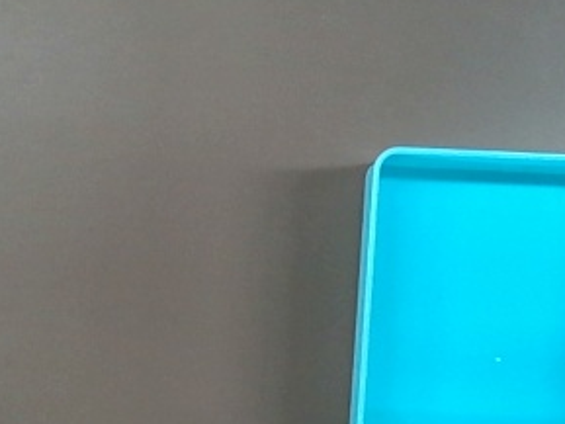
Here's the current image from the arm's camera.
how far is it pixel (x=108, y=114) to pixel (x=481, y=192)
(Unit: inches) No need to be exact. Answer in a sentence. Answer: The segment joining pixel (x=108, y=114) and pixel (x=481, y=192) has a length of 11 in.
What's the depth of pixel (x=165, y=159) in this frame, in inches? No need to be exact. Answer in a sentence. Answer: The distance from the camera to pixel (x=165, y=159) is 23 in.
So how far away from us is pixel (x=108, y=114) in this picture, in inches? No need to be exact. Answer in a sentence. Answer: Pixel (x=108, y=114) sits 22 in from the camera.
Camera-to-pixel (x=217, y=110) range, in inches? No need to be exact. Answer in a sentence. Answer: The distance from the camera to pixel (x=217, y=110) is 23 in.
